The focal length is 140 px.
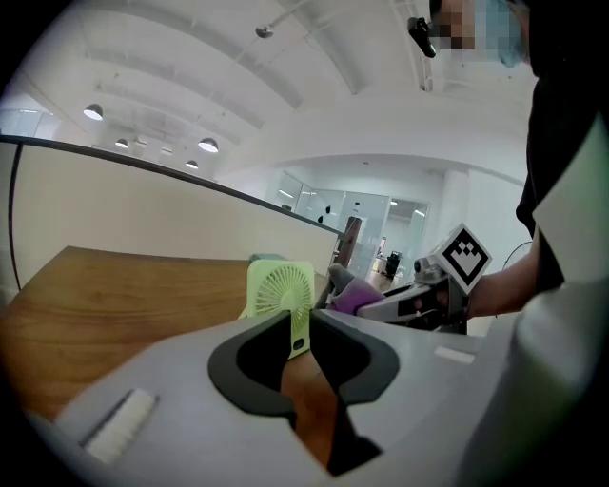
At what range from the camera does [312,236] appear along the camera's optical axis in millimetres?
976

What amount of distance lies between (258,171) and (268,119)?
156.9 cm

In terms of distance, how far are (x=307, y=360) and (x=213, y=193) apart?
54.9cm

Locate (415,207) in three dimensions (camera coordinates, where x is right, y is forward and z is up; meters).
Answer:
(2.828, 2.940, 0.824)

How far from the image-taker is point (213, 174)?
4472mm

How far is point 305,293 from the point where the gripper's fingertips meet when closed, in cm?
13.7

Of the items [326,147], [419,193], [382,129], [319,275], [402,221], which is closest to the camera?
[319,275]

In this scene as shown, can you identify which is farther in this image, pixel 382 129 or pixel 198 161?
pixel 198 161

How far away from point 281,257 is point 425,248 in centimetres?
315.3

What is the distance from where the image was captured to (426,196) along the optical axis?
2512 millimetres

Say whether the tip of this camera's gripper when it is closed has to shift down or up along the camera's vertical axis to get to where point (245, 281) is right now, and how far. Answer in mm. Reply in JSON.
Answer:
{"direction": "down", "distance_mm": 75}

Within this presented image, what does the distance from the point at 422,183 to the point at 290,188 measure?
3.437 m

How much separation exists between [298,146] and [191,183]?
2696mm

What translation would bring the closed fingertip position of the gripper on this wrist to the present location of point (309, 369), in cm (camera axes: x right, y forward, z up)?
(0.6, 7.1, -15.0)

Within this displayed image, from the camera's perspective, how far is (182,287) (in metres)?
0.276

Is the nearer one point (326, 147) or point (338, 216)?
point (326, 147)

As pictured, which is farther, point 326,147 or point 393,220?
point 393,220

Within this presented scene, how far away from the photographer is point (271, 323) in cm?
8.3

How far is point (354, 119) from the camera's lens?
1809 millimetres

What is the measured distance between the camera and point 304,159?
7.893ft

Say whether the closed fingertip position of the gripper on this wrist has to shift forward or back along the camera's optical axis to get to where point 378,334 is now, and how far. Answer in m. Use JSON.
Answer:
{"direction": "back", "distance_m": 0.045}

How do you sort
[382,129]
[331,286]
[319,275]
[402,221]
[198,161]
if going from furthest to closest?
[198,161]
[402,221]
[382,129]
[319,275]
[331,286]

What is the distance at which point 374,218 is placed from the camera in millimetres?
3355

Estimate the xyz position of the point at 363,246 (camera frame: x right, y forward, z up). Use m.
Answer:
(1.579, 3.455, -0.144)

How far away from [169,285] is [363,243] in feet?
12.211

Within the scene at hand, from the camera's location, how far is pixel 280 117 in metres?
3.038

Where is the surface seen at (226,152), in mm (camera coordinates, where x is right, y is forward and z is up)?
(-2508, 4124, 3025)
